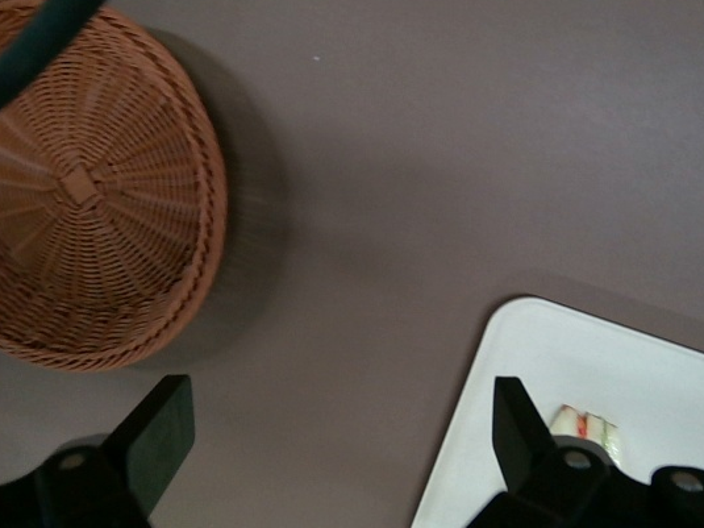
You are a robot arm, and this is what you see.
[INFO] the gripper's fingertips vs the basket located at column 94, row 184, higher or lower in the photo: lower
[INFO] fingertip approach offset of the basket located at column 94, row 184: 26.6cm
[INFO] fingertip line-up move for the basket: left by 22.6cm and up by 3.7cm
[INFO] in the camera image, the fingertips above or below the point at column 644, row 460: above
